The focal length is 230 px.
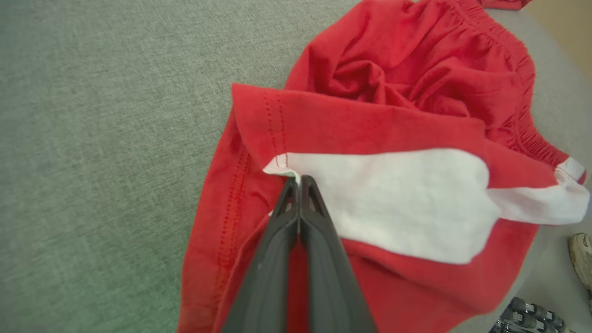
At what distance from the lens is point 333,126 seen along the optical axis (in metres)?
0.095

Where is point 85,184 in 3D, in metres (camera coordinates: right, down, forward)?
(-0.086, 0.011, 0.090)

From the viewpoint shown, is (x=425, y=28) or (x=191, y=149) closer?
(x=191, y=149)

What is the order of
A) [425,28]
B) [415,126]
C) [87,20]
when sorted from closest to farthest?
[415,126]
[87,20]
[425,28]

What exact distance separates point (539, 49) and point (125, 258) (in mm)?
468

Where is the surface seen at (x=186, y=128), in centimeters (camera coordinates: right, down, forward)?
(-5.3, -1.5, 10.9)

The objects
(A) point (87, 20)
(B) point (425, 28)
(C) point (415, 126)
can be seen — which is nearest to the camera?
(C) point (415, 126)

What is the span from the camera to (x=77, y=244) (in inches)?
3.26

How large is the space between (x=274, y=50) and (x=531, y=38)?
0.375 metres

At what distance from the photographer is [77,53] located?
4.27 inches

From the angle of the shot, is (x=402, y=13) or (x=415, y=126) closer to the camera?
(x=415, y=126)

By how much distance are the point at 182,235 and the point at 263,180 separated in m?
0.041

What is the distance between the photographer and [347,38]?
107mm

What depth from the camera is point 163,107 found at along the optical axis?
10.9cm

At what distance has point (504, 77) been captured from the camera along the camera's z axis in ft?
0.387

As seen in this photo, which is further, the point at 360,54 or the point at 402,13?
the point at 402,13

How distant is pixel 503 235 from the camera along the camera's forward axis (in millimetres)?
116

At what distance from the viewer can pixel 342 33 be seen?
0.106 metres

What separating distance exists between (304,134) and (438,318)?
0.108m

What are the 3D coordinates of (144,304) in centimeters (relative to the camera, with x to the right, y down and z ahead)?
(-5.8, 5.6, 8.4)

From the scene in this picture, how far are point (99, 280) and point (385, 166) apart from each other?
12.3 cm

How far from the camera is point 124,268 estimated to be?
0.279 feet

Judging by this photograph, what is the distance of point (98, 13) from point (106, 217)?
4.59 inches
